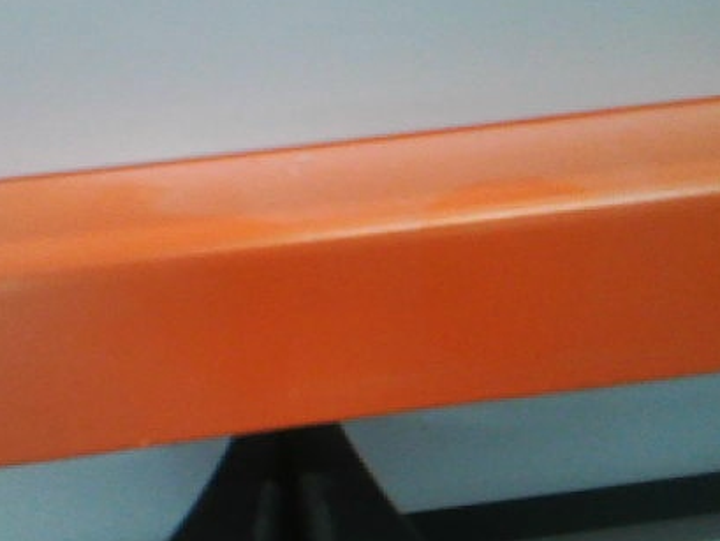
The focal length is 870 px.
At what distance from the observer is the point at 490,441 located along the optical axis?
0.473 feet

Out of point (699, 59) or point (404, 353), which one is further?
point (699, 59)

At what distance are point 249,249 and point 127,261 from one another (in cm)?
1.1

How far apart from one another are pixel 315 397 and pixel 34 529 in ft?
0.252

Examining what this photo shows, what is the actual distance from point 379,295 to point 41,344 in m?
0.031

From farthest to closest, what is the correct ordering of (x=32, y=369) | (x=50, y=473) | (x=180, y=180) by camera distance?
(x=50, y=473)
(x=180, y=180)
(x=32, y=369)

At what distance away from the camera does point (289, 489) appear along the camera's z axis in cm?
9.6

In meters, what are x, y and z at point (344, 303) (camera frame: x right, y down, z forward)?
(-0.001, 0.003, 0.081)

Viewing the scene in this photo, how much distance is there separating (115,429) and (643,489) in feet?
0.343

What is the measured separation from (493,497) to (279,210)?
83 mm

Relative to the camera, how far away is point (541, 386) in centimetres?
8.7

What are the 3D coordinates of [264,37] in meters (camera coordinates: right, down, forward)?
(-0.011, -0.026, 0.097)

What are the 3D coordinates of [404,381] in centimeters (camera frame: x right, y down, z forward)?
(0.4, 1.1, 8.4)

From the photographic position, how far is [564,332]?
8.5 centimetres

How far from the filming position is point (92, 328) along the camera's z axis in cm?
7.8

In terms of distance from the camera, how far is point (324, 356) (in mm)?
82

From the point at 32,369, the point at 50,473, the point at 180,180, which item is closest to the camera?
the point at 32,369

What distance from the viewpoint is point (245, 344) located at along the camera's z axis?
0.264 ft

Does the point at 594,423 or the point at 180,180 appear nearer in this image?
the point at 180,180

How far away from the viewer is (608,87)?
0.107 meters

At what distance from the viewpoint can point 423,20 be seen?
0.326ft

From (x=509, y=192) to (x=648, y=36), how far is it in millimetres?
34
